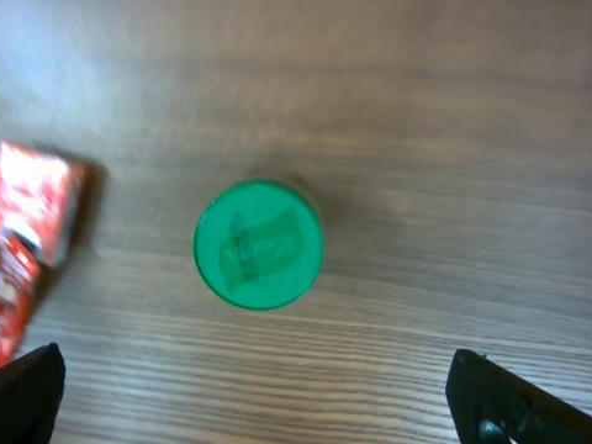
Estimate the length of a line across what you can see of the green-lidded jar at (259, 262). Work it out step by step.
True span ≈ 6.4 cm
Edge pixels: (259, 180), (259, 310)
Span in the image = 310 − 180 = 130 px
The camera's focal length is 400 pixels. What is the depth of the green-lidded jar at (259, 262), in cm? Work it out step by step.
Depth = focal length × true span / span in the image = 400 × 6.4 / 130 = 19.7 cm
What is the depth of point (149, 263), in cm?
29.7
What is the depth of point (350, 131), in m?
0.263
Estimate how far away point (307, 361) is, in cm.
29.3
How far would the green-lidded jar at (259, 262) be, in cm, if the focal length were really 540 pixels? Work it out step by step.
Depth = focal length × true span / span in the image = 540 × 6.4 / 130 = 26.6 cm
